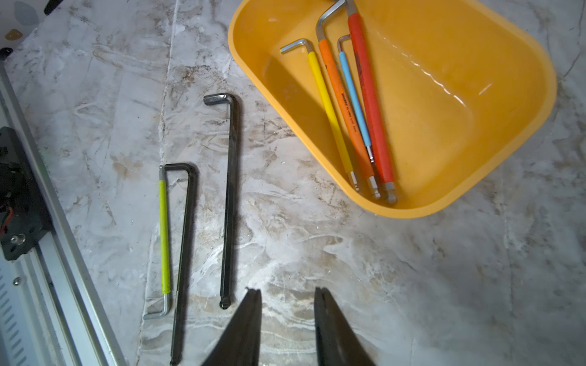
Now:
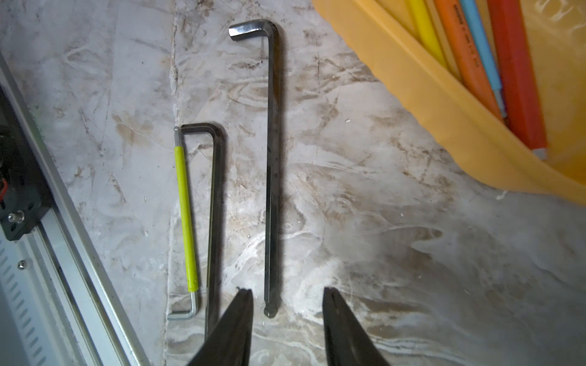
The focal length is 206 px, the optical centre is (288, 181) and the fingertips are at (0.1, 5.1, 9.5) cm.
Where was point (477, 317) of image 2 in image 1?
[365, 297]
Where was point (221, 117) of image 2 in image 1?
[195, 159]
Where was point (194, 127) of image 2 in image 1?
[175, 166]
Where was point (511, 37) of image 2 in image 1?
[372, 115]
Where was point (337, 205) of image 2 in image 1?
[275, 222]
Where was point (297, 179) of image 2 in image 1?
[248, 203]
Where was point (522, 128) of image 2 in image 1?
[380, 169]
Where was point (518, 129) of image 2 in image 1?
[379, 170]
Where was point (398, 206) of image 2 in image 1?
[315, 221]
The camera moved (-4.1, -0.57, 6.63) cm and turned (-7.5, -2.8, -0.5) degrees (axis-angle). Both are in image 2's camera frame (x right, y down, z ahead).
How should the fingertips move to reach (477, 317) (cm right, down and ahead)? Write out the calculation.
Same point in image 1: (365, 297)
Lens distortion: small
With the camera's turn undone = (365, 297) rotated by (7.5, 2.8, 0.5) degrees = (371, 266)
Parallax in x = 371 − 477 = -106 px
Pixels from centre = 371 − 288 = 83 px
Depth = (focal length × move right − pixels from centre × move ahead) ÷ parallax = (206 × (-4.1) − 83 × 6.63) ÷ (-106) = (-844.6 − 550.29) ÷ (-106) = -1394.89 ÷ (-106) = 13.2 cm
Right of the camera ≈ 12.1 cm
Down from the camera ≈ 8.1 cm
From the fingertips = (right, down, depth) − fingertips = (12.1, 8.1, 13.2) − (0.1, 5.1, 9.5) = (12.0, 3.0, 3.7) cm
Would closing now pinch that exact spot? no
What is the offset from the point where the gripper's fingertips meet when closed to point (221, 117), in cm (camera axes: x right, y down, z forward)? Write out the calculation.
Same point in image 1: (195, 159)
Lens distortion: small
With the camera's turn undone = (195, 159) rotated by (7.5, 2.8, 0.5) degrees = (205, 131)
Parallax in x = 205 − 221 = -16 px
Pixels from centre = 205 − 288 = -83 px
Depth = (focal length × move right − pixels from centre × move ahead) ÷ parallax = (206 × (-4.1) − (-83) × 6.63) ÷ (-16) = (-844.6 − (-550.29)) ÷ (-16) = -294.31 ÷ (-16) = 18.4 cm
Right of the camera ≈ -6.0 cm
Down from the camera ≈ -5.3 cm
From the fingertips = (right, down, depth) − fingertips = (-6.0, -5.3, 18.4) − (0.1, 5.1, 9.5) = (-6.1, -10.4, 8.9) cm
Would closing now pinch that exact spot? no
